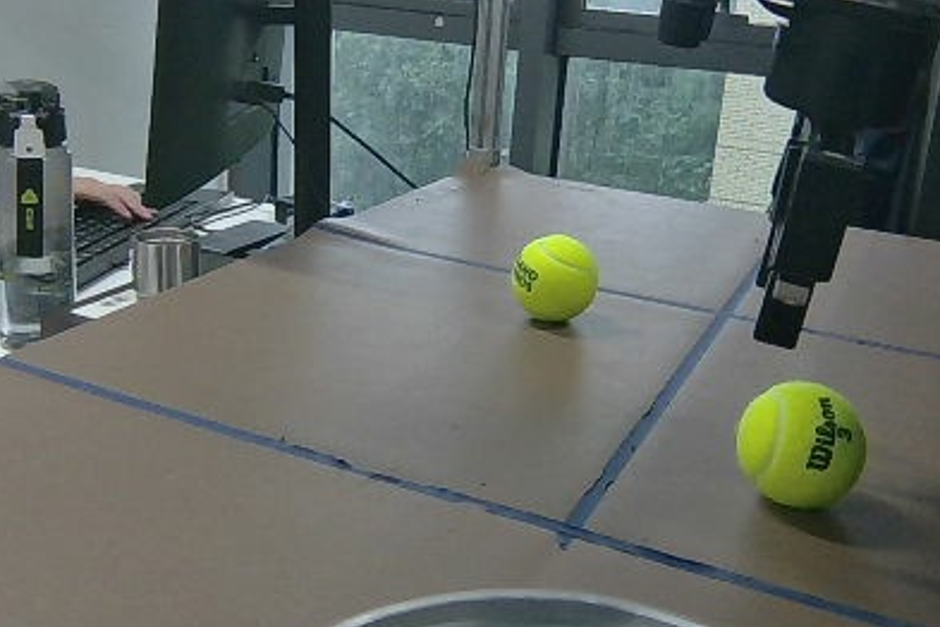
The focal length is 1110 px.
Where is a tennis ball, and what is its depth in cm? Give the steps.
Location: (800, 441)
Edge pixels: (737, 445), (864, 445)
Size in the image = 864 − 737 = 127 px
Actual size ≈ 6.6 cm
Depth = focal length × actual size / size in the image = 1110 × 6.6 / 127 = 57.7 cm
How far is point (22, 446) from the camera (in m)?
0.62
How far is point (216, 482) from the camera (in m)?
0.60
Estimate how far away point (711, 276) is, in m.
1.04
